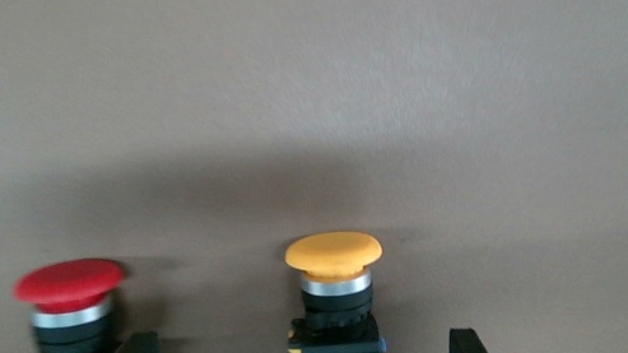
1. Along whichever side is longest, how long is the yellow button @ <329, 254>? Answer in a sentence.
The physical length of the yellow button @ <329, 254> comes to roughly 1.6 inches.
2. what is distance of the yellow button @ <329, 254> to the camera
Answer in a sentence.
The yellow button @ <329, 254> sits 8.1 inches from the camera.
